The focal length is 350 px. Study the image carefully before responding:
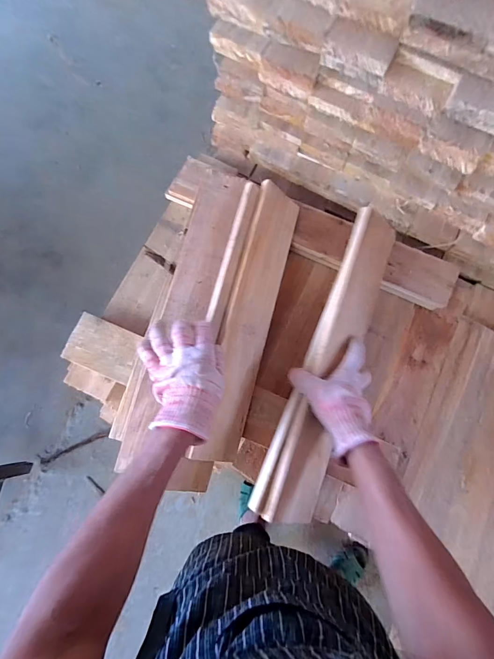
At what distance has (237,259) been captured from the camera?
541mm

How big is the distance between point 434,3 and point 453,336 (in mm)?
465

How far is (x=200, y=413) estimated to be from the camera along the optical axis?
1.349 ft

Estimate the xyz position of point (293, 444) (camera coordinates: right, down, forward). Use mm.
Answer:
(64, 159, 476)

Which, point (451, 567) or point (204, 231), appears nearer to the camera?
point (451, 567)

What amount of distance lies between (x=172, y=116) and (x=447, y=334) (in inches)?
61.68

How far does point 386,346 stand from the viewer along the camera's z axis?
0.60 metres

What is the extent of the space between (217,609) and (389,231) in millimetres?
622

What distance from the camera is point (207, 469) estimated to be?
499 mm

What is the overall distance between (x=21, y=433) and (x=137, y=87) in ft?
5.25

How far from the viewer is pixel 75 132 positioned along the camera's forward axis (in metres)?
1.57

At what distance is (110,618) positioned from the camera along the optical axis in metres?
0.30

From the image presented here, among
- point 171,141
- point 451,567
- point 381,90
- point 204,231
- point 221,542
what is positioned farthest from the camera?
point 171,141

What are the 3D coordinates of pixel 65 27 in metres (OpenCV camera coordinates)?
(-0.901, -1.494, 1.711)

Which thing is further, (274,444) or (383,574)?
(274,444)

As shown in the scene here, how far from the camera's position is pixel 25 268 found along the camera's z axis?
4.572 ft

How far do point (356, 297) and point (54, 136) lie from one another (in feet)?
5.50

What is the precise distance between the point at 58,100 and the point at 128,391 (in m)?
1.78

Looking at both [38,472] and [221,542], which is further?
[38,472]

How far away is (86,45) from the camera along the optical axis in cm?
167.4

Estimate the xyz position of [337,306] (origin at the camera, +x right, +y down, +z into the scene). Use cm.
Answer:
(13.5, -3.4, 51.3)

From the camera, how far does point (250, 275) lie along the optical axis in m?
0.54

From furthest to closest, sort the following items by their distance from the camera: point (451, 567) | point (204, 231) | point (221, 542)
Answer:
1. point (221, 542)
2. point (204, 231)
3. point (451, 567)
